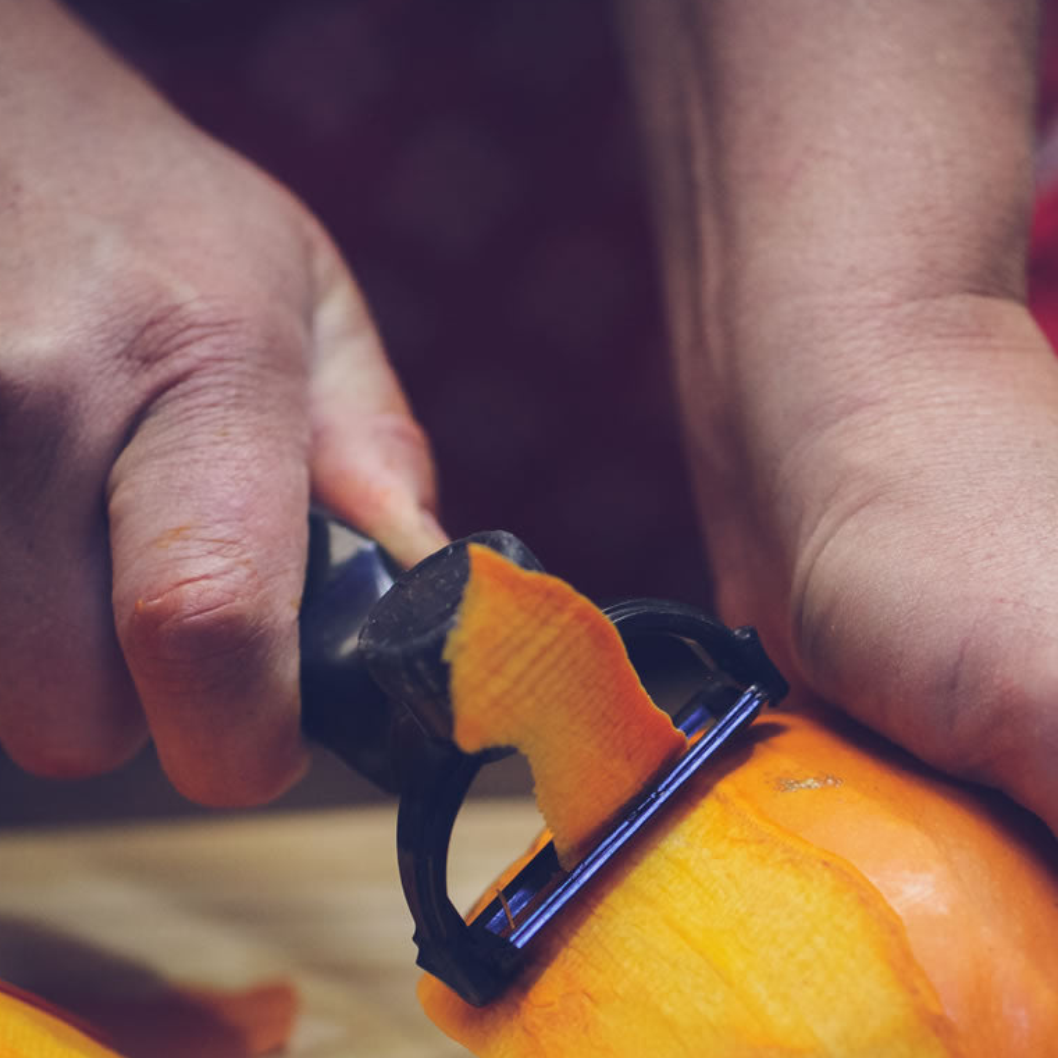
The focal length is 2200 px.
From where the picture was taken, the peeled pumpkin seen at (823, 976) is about 313 mm away.
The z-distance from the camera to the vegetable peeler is 343 mm.
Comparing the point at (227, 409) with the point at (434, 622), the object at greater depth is the point at (227, 409).
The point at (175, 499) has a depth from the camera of 370 mm.
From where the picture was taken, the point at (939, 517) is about 351 mm away.
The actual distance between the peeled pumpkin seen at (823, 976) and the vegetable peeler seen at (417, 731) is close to 78 mm.
